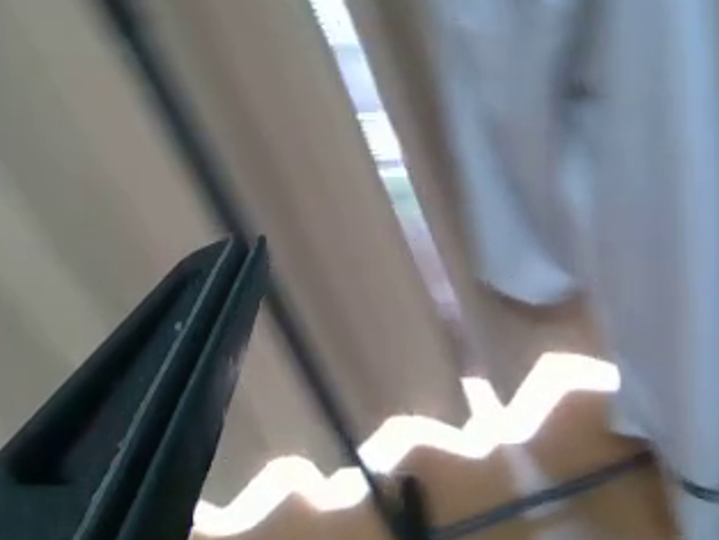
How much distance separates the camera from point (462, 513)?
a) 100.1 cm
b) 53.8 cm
a) 100.1 cm
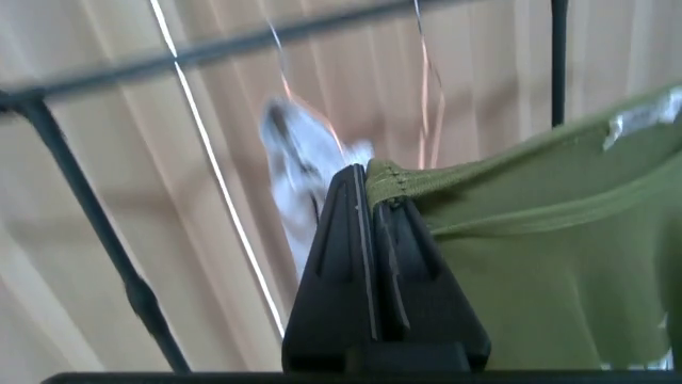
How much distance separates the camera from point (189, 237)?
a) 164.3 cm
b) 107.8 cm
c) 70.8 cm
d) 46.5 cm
c) 70.8 cm
